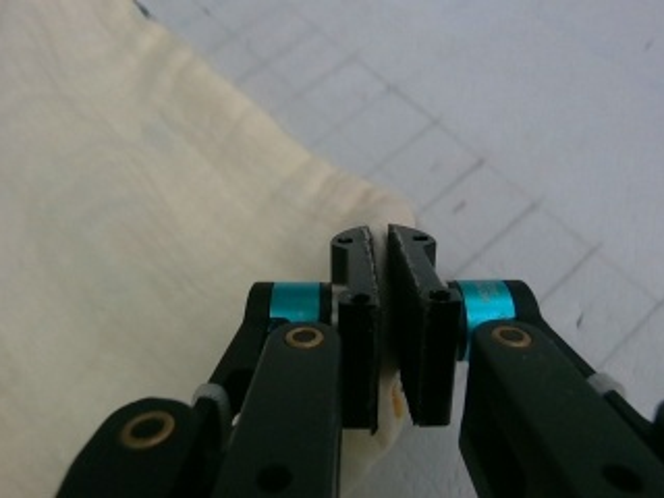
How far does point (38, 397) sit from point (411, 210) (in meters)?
0.111

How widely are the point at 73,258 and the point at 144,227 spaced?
22 mm

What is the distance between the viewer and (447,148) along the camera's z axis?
0.136 meters

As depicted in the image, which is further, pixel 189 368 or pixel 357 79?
pixel 357 79

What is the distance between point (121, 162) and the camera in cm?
14.5

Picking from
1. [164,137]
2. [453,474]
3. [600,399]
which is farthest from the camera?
[164,137]

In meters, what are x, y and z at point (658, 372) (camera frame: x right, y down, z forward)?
(0.077, 0.029, 0.106)

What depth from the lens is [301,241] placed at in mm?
113

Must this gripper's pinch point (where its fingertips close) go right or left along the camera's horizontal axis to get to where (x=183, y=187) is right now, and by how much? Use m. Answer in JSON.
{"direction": "left", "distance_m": 0.054}

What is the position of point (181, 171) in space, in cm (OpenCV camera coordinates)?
(-4.7, -2.4, 14.1)

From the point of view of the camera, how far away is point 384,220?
0.369ft

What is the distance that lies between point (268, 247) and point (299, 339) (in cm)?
5.8

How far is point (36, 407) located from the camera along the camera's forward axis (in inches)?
4.52

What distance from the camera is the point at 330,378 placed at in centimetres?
6.0

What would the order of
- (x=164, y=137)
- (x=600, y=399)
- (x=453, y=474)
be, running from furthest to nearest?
(x=164, y=137) > (x=453, y=474) > (x=600, y=399)

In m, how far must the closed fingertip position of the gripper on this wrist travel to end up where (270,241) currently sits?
0.031

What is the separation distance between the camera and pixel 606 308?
113mm

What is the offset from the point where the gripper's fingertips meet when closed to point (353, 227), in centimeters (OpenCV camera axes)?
(-0.3, -1.2, 0.0)

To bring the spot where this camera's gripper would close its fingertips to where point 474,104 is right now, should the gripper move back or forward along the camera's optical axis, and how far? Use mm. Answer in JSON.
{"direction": "forward", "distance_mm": 30}

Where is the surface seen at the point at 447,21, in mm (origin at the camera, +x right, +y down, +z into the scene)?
(41, -80, 158)

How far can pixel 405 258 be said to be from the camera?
0.088 meters

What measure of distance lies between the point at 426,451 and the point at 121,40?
0.173 meters

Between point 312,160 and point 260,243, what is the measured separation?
31 mm

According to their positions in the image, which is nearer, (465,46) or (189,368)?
(189,368)

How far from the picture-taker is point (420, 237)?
9.7 centimetres

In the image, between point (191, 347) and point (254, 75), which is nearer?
point (191, 347)
